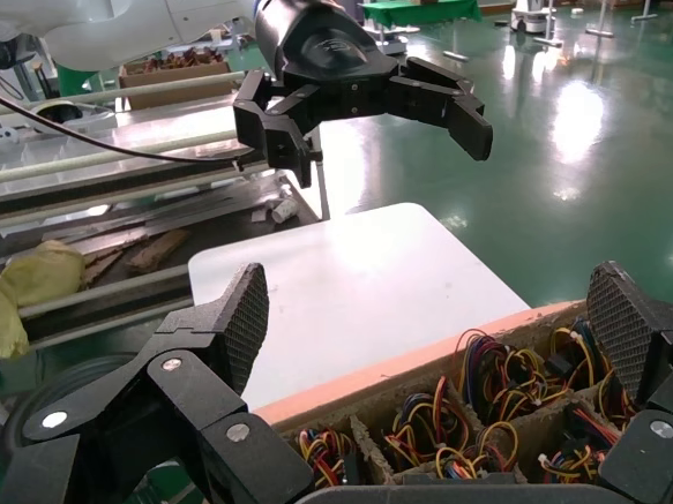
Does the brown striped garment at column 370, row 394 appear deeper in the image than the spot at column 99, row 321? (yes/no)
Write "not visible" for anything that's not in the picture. not visible
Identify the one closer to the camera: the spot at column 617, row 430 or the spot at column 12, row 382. spot at column 617, row 430
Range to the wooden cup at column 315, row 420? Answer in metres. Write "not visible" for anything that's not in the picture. not visible
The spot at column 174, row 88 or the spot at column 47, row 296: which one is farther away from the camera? spot at column 174, row 88
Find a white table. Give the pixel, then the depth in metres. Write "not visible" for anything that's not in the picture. column 363, row 280, 0.99 meters
